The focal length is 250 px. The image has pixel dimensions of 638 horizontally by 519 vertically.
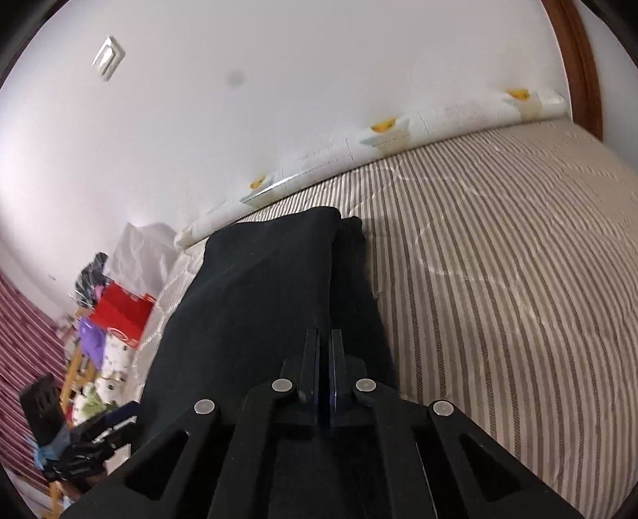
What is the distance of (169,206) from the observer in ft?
1.814

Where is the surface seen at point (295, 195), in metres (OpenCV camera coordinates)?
(-0.043, -0.114, 0.437)

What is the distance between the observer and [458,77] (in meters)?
0.282

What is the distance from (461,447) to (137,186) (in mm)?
731

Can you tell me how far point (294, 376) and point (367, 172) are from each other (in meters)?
0.345

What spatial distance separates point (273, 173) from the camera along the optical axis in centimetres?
46.0

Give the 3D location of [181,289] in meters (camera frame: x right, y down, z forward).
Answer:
(-0.277, 0.058, 0.446)

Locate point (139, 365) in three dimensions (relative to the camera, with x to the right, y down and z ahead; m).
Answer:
(-0.363, 0.206, 0.370)

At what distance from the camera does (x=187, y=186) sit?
507mm

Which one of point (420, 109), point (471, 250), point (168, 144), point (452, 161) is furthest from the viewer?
point (168, 144)

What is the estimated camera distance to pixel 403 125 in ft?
1.113

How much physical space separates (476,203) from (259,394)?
0.257m

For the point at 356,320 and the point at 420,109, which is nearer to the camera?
the point at 356,320

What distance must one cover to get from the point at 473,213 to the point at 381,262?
0.109 m

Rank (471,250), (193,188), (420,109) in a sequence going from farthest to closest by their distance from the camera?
(193,188) → (420,109) → (471,250)

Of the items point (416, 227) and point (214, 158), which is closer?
point (416, 227)

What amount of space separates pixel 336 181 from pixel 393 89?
191mm

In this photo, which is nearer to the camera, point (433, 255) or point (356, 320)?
point (356, 320)

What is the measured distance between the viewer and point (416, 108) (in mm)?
344

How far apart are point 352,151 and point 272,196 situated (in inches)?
6.83

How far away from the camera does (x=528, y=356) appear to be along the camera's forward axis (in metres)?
0.112

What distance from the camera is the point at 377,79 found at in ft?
1.041

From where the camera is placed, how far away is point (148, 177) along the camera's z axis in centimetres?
48.5
